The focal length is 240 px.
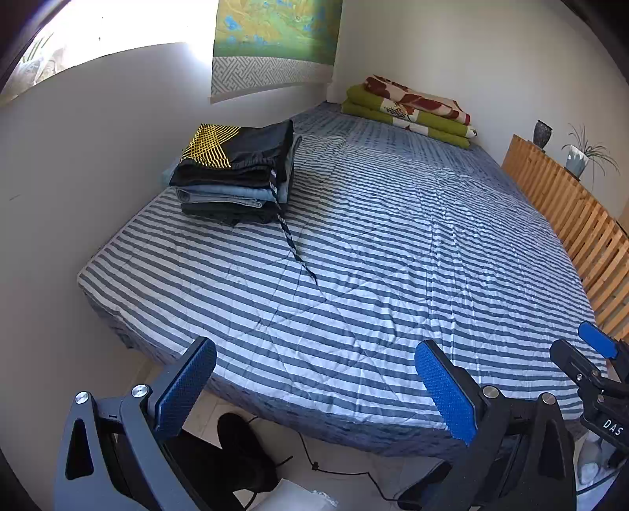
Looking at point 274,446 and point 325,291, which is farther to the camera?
point 274,446

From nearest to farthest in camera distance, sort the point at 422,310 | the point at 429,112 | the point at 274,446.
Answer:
the point at 422,310 → the point at 274,446 → the point at 429,112

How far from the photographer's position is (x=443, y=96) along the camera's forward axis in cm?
131.1

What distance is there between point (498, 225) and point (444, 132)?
0.971 m

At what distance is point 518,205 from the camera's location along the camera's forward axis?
0.741 m

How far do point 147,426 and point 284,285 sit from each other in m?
0.331

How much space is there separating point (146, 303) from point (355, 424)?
360 millimetres

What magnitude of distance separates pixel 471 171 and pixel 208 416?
1.435m

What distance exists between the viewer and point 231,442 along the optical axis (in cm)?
51.2

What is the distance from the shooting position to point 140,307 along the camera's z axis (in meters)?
0.318

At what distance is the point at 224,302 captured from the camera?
0.347 metres

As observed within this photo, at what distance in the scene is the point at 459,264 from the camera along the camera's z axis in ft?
1.481

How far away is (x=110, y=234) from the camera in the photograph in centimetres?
41.7

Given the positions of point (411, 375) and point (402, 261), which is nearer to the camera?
point (411, 375)

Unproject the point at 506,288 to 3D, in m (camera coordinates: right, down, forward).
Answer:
(0.415, 0.034, 0.419)

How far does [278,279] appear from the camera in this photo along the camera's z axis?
1.268ft

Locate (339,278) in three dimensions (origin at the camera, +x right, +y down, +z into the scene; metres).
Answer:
(0.035, 0.009, 0.398)

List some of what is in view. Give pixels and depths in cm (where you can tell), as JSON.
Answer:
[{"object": "yellow mesh-pattern panel", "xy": [211, 145]}, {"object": "blue-and-white striped bedcover", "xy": [393, 256], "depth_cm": 45.0}]
